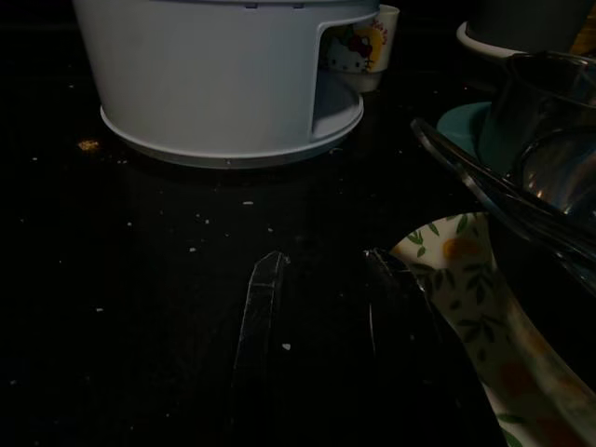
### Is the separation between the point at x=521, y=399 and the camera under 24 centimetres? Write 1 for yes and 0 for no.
1

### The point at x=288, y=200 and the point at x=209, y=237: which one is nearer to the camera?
the point at x=209, y=237

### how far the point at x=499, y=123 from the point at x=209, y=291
23.6 centimetres

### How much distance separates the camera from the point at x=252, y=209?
24.1 centimetres

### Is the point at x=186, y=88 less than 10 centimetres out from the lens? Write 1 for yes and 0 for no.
0

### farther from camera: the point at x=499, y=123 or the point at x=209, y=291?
the point at x=499, y=123

